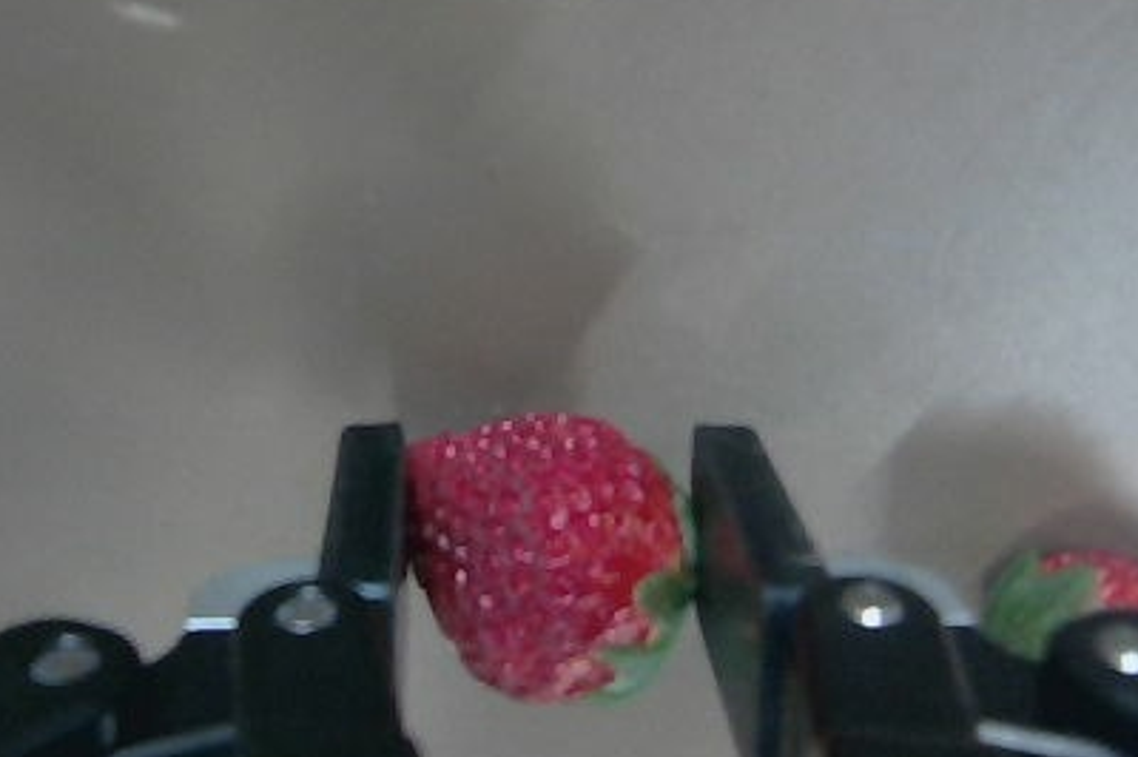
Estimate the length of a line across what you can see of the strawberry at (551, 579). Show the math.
Actual size ≈ 3.2 cm
Opposite edges: (544, 413), (557, 700)
Apparent size = √((557 - 544)² + (700 - 413)²) = 287 px
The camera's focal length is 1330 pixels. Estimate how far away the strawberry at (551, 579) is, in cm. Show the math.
Depth = focal length · actual size / apparent size = 1330 · 3.2 / 287 = 14.8 cm
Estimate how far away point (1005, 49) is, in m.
0.141
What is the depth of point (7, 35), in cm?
13.3
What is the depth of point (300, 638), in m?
0.108
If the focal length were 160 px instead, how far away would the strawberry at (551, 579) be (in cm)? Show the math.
Depth = focal length · actual size / apparent size = 160 · 3.2 / 287 = 1.8 cm
